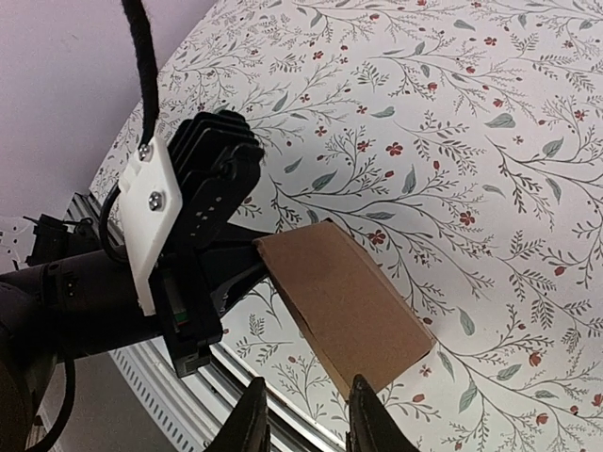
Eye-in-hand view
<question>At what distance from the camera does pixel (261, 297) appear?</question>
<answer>Close to 13.2in.</answer>
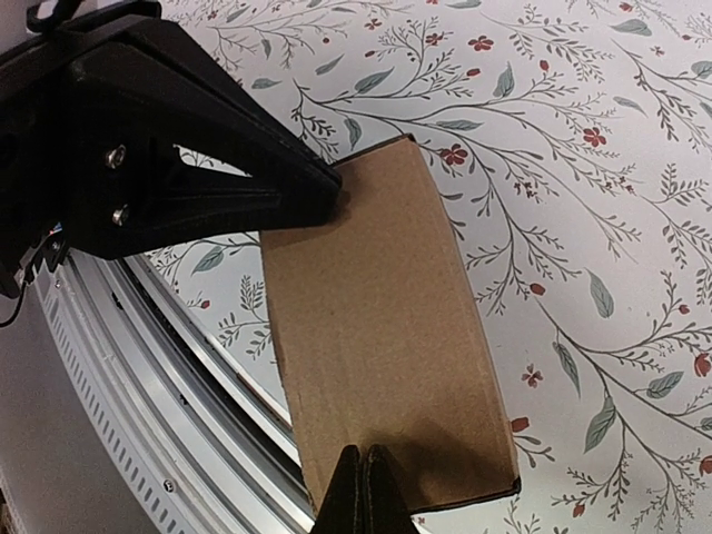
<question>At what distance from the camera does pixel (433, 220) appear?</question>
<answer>Close to 4.1in.</answer>
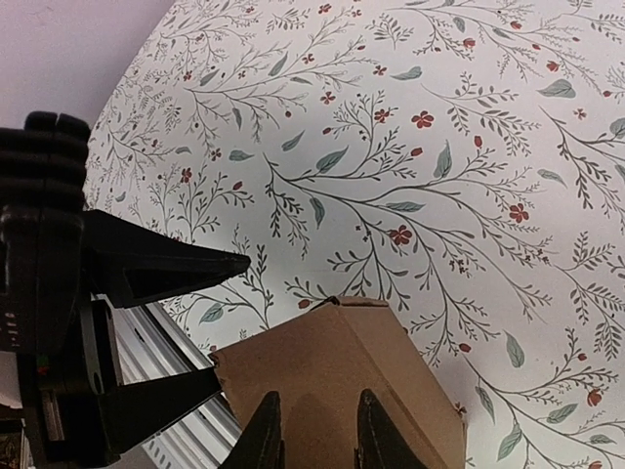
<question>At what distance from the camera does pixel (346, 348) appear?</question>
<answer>Close to 5.0in.</answer>
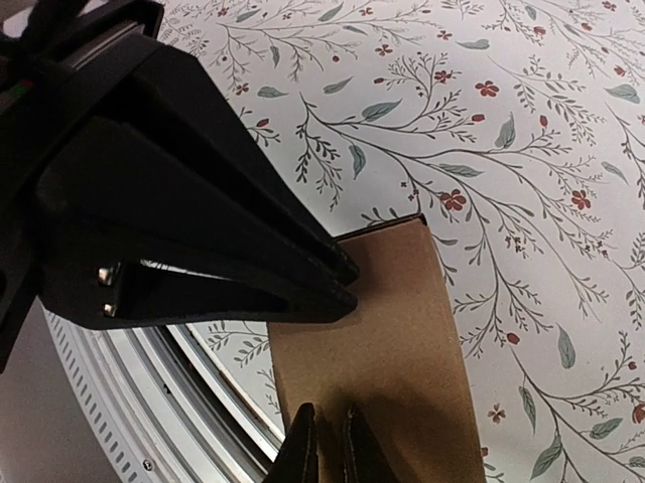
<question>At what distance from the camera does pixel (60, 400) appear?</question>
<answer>Close to 10.5in.</answer>
